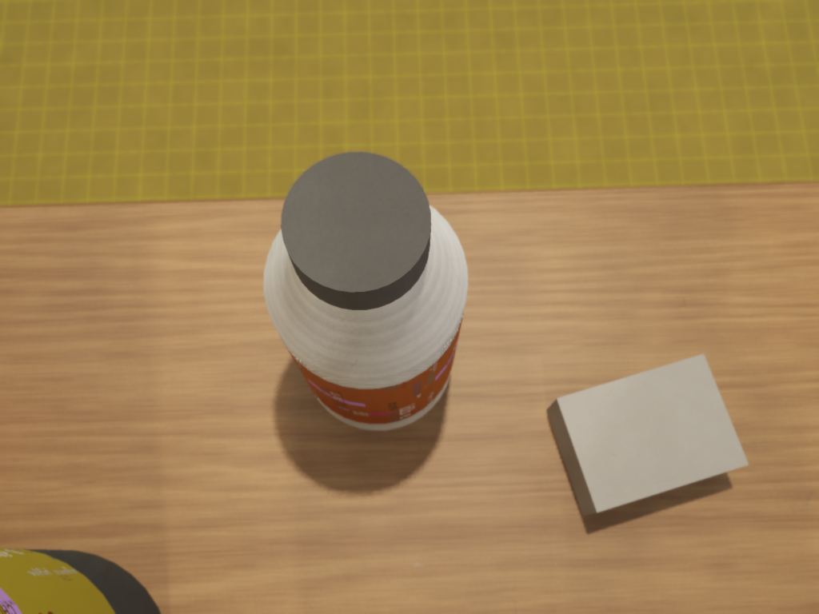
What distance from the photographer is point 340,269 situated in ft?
0.56

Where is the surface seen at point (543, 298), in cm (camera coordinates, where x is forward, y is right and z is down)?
(29.7, 4.6, -0.3)

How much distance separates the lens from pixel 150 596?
0.889ft

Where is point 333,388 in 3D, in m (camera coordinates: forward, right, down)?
(0.222, -0.020, 0.021)

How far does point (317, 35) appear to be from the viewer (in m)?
1.22

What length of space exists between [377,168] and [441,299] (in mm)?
36

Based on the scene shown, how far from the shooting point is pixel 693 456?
0.855 ft

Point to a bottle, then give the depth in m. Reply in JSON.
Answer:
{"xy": [367, 289], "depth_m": 0.169}

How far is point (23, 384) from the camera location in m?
0.29

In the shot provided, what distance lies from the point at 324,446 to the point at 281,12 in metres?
1.07

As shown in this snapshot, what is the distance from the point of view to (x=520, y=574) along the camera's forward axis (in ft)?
0.89

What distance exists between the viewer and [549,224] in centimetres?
30.5

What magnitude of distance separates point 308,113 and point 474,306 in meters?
0.94

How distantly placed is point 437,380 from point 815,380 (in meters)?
0.14

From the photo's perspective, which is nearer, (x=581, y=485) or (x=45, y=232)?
(x=581, y=485)

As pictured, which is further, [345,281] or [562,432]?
[562,432]

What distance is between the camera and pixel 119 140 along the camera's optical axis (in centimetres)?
117.9

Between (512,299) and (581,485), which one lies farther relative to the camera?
(512,299)
